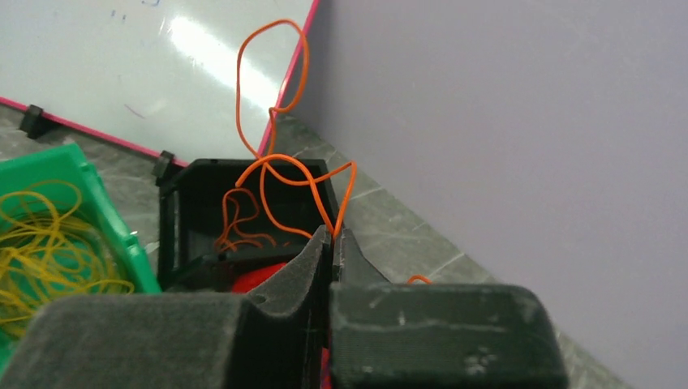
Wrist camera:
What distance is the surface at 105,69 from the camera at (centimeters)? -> ~40.1cm.
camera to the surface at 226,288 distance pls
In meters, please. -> ~0.350m.
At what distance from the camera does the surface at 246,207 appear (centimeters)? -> ~43.2cm.
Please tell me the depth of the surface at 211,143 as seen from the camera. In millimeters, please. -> ~402mm.
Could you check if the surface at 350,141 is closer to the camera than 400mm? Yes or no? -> No.
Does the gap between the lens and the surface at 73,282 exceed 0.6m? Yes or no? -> No.
